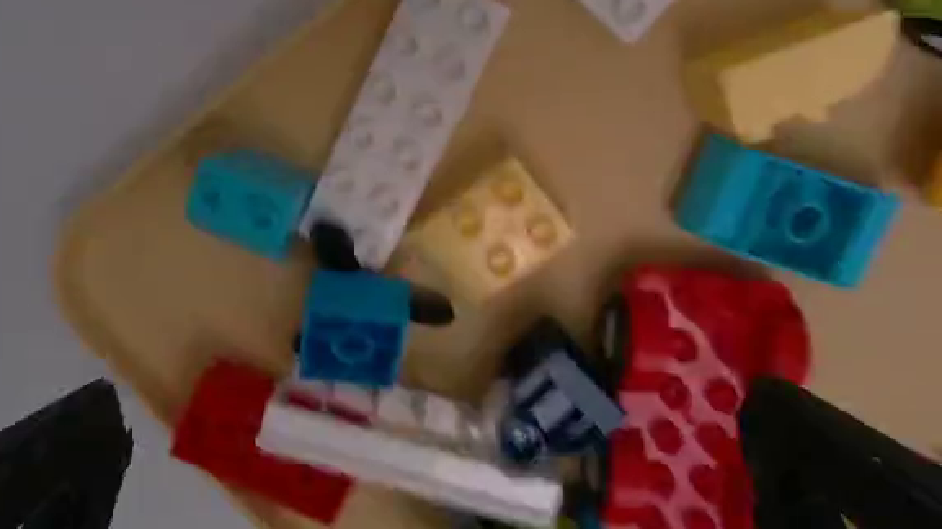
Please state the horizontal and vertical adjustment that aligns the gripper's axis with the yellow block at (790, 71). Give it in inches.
Right 3.8 inches, then up 0.9 inches
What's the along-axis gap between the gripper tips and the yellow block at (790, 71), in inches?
3.9 inches
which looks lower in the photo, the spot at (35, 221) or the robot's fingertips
The robot's fingertips
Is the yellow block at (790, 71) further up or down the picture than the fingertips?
Up
